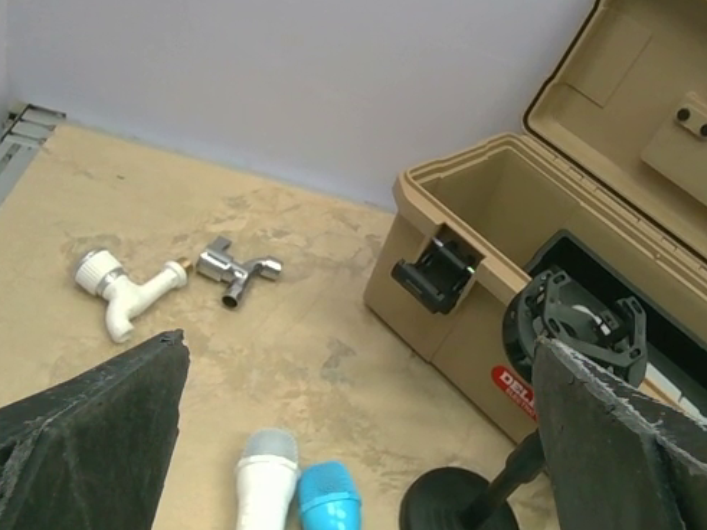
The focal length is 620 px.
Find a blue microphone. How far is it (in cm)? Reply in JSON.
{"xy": [327, 487], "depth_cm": 46.7}
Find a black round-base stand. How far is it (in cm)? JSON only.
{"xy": [458, 519], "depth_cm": 51.8}
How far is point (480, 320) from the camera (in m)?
0.582
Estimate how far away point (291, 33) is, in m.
0.695
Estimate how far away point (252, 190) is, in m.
0.762
